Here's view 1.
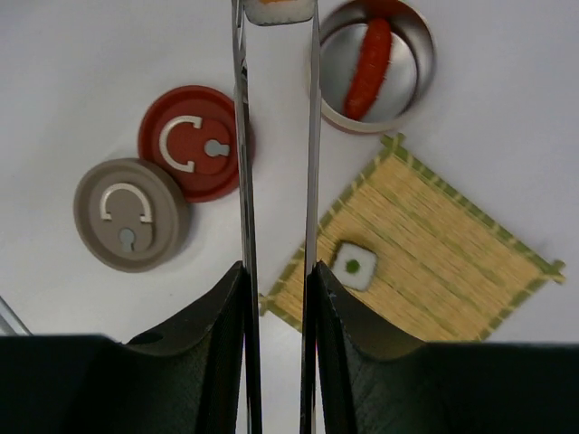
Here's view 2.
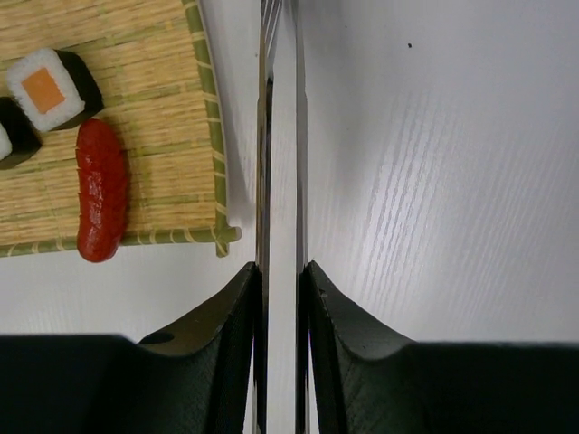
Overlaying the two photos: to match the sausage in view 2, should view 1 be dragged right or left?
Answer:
left
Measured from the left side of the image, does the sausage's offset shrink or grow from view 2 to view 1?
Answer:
grow
